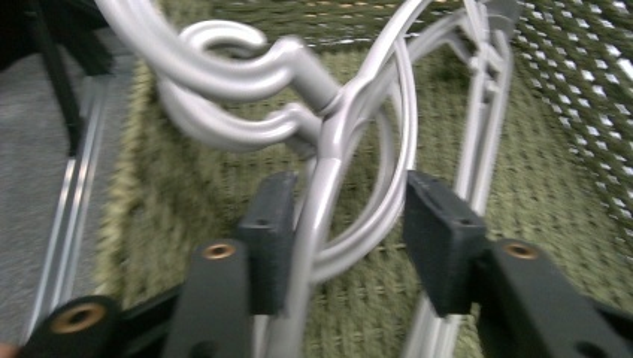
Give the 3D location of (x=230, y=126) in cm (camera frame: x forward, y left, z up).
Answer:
(13.4, 3.6, 2.2)

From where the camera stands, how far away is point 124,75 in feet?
3.54

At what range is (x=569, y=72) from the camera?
0.737 ft

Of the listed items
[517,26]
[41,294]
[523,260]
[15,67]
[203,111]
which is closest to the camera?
[523,260]

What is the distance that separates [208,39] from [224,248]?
94mm

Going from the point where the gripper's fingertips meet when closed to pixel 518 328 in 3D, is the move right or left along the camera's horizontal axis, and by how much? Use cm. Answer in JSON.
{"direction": "right", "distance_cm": 2.4}

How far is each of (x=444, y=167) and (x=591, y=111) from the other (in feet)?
0.33

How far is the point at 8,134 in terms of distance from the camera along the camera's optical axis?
3.153ft

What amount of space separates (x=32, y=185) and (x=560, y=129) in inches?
45.92

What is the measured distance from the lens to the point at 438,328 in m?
0.17

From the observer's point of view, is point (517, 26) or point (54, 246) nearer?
point (517, 26)

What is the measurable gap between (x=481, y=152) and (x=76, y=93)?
124.2cm

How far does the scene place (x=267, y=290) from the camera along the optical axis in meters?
0.08

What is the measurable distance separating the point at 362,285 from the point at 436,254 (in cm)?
12.4

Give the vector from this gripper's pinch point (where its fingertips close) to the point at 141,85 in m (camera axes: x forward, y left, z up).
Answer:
(0.008, 0.076, 0.043)

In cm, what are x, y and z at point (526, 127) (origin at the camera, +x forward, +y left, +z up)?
(24.3, -15.8, 3.9)

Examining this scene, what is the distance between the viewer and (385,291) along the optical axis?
0.632 ft

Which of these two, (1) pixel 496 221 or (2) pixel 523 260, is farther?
(1) pixel 496 221

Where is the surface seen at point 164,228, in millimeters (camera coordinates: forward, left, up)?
(126, 59, -19)

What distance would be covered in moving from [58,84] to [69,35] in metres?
0.15

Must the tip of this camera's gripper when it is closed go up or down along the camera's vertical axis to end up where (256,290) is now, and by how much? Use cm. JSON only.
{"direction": "down", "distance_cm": 1.9}

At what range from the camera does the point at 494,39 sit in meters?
0.26

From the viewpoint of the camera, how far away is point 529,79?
261 mm

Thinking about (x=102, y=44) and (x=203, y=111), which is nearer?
(x=203, y=111)

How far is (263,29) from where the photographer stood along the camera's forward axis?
25.9 centimetres

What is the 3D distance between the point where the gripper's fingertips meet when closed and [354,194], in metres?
0.11

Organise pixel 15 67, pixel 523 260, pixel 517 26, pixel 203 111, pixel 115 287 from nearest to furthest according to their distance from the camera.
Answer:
pixel 523 260, pixel 115 287, pixel 203 111, pixel 517 26, pixel 15 67
